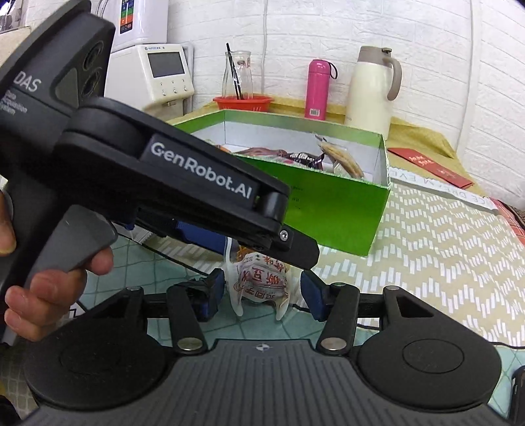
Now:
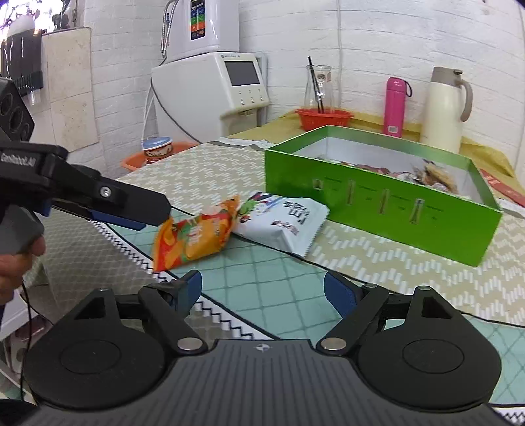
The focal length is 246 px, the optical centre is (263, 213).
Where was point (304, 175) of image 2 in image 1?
hidden
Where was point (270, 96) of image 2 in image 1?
[196, 85]
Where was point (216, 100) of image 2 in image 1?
[137, 93]
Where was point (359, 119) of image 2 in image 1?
[280, 103]
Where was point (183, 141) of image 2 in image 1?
hidden
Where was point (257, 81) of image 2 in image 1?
[181, 71]
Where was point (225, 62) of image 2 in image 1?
[148, 54]
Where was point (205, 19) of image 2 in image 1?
[133, 12]
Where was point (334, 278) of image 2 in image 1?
on the gripper
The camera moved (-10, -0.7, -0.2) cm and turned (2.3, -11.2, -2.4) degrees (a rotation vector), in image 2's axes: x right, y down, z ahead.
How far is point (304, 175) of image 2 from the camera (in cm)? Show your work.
In image 1: hidden, so can't triangulate
Depth by eye ≈ 27.0 cm
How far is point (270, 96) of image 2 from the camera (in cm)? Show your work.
In image 1: (196, 85)
Lens distortion: too large to triangulate
Depth by eye ≈ 88.8 cm
